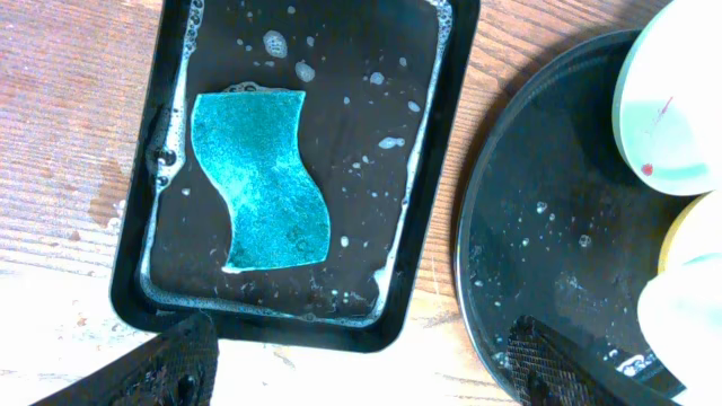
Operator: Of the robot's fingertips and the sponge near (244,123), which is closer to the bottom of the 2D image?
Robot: the robot's fingertips
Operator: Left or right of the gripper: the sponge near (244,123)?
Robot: left
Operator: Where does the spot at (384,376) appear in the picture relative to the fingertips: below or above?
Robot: below
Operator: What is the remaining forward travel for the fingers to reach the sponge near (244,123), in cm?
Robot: ~17.4 cm
